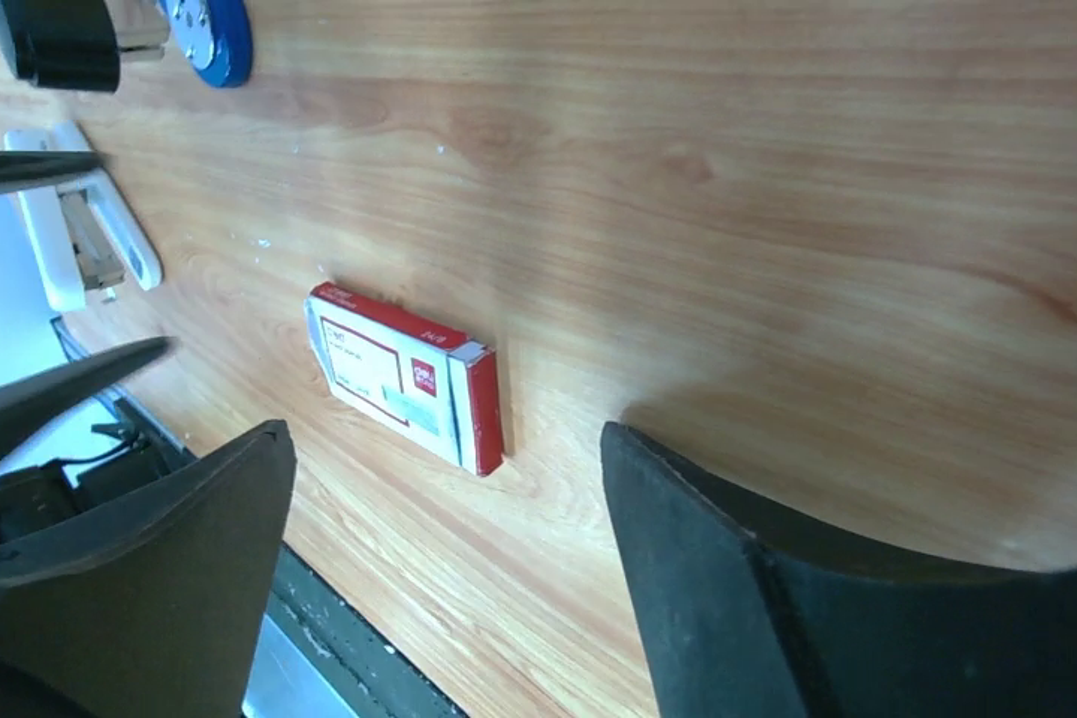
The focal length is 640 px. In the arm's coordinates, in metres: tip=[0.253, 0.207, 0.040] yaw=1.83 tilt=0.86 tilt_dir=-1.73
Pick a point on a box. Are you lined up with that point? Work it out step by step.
Box: at (407, 367)
Spot straight below the gripper: (520, 380)
Gap right in the picture: about -0.031 m
Gap up in the picture: about -0.005 m, after correcting for the viewing angle (in raw pixels, the point is above the landing spot)
Picture right, in the arm's axes = (cos(yaw), sin(yaw)) = (cos(1.83), sin(1.83)) = (-0.256, 0.967)
Picture up, in the arm's axes = (-sin(yaw), cos(yaw)) = (-0.967, -0.256)
Move = gap right * picture right + gap up * picture up = -0.031 * (-0.256, 0.967) + (-0.005) * (-0.967, -0.256) = (0.013, -0.029) m
New position = tip + move = (0.253, 0.207) + (0.013, -0.029) = (0.266, 0.178) m
Length of the move = sqrt(0.013^2 + (-0.029)^2) = 0.032 m
Lined up (within 0.02 m)? 0.032 >= 0.02, so no
